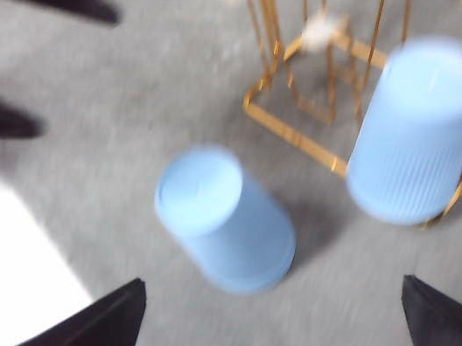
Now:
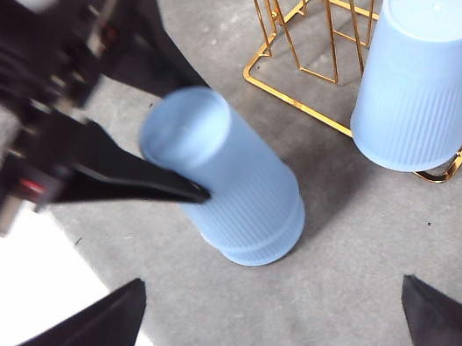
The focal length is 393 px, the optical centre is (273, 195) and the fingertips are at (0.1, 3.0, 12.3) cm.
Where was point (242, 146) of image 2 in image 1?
[251, 202]
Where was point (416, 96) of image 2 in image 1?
[410, 159]
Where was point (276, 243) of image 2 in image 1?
[267, 276]
